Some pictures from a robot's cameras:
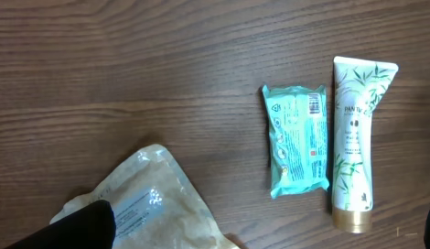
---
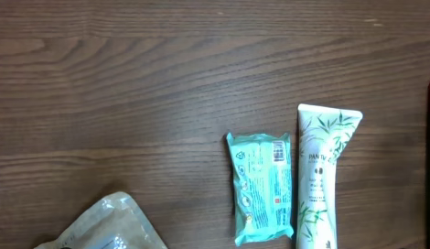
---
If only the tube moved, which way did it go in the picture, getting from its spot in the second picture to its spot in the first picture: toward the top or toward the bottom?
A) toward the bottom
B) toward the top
B) toward the top
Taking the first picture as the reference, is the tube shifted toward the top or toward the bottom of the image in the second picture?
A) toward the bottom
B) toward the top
A) toward the bottom
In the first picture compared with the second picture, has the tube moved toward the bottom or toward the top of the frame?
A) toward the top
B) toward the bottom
A) toward the top
